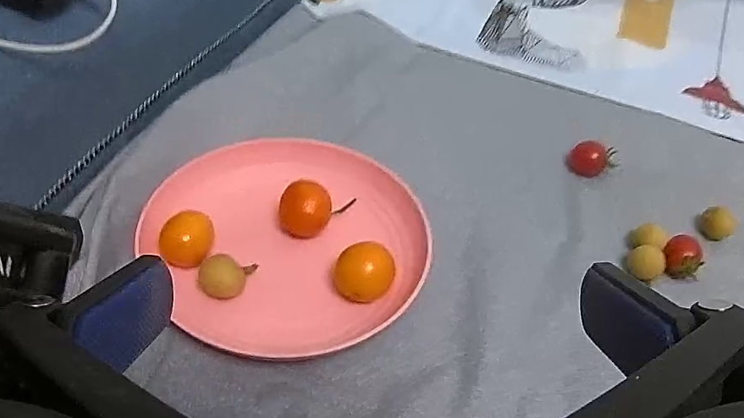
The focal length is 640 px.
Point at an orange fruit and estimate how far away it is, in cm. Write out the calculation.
Location: (362, 276)
Endpoints: (350, 299), (378, 243)
Span in pixels = sqrt((378 - 350)**2 + (299 - 243)**2) = 63 px
True span ~ 4.0 cm
Depth = focal length * true span / span in pixels = 640 * 4.0 / 63 = 40.6 cm
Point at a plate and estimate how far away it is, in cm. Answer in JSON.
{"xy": [287, 315], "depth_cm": 38.7}
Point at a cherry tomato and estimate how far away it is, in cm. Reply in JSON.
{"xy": [681, 250], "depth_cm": 43.0}
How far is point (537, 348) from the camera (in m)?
0.38
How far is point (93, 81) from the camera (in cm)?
43.3
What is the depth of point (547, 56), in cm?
67.2
